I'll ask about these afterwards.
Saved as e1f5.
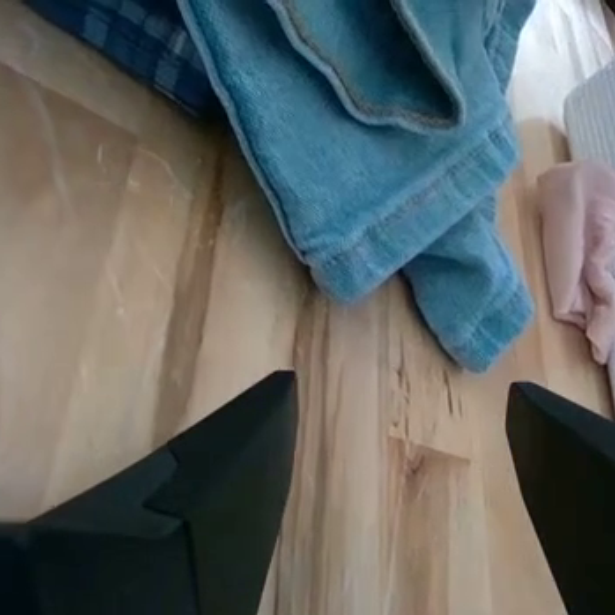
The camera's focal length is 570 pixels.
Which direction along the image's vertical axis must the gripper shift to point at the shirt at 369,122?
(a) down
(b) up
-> (b)
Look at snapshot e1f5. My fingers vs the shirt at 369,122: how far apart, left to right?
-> left 5 mm
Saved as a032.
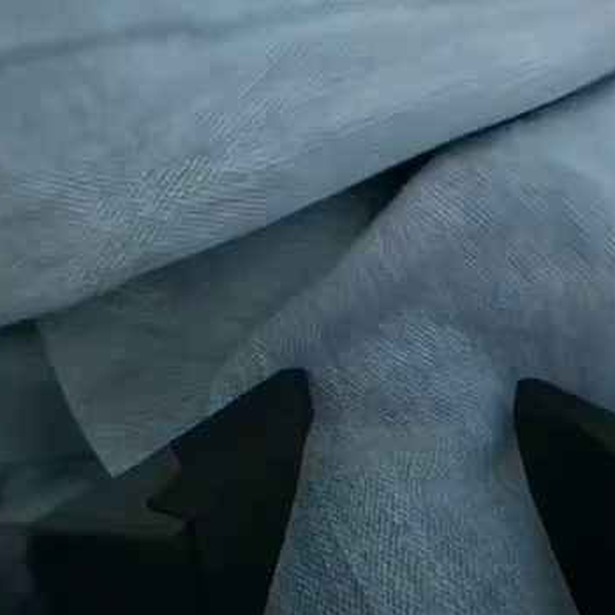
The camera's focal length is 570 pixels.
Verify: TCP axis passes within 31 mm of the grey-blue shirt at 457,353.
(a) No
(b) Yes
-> (b)
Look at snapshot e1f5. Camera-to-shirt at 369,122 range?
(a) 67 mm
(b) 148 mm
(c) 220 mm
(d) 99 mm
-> (b)
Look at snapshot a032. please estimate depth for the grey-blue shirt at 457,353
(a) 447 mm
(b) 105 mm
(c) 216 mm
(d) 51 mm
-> (b)
